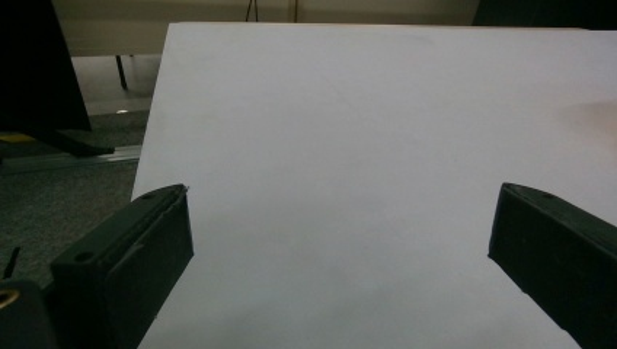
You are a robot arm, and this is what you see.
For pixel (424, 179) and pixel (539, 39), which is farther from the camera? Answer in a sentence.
Pixel (539, 39) is further.
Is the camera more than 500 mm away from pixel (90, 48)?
yes
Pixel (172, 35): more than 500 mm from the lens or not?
no
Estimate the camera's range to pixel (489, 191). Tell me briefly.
Around 201 mm.
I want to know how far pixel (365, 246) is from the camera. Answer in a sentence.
It's 161 mm away.
